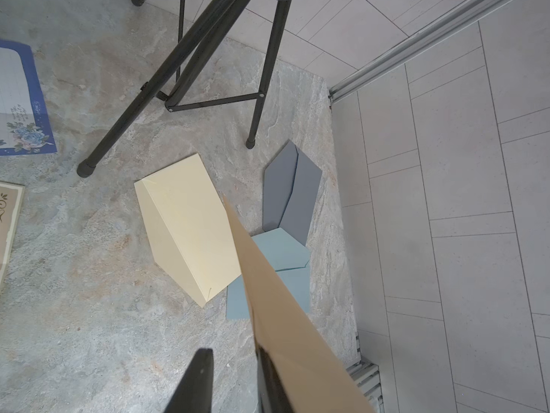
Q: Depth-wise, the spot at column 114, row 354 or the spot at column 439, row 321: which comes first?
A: spot at column 114, row 354
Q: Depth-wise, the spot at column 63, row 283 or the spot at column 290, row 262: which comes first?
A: spot at column 63, row 283
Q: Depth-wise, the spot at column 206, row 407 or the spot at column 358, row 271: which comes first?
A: spot at column 206, row 407
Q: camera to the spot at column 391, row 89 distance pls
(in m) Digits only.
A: 0.697
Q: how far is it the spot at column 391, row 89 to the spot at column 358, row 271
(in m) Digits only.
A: 0.461
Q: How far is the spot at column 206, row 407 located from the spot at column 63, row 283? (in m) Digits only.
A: 0.330
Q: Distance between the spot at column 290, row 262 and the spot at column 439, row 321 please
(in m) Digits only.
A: 0.369
